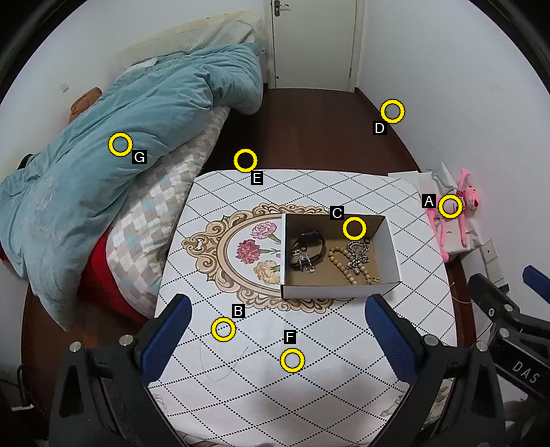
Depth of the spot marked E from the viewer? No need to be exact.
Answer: about 1198 millimeters
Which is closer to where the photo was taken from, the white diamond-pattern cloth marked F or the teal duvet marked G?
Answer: the white diamond-pattern cloth
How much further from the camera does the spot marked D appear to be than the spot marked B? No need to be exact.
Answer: about 916 millimeters
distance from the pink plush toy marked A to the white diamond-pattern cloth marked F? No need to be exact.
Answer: about 839 millimeters
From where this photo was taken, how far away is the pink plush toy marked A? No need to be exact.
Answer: about 644 millimeters
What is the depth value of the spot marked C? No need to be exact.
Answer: about 355 millimeters
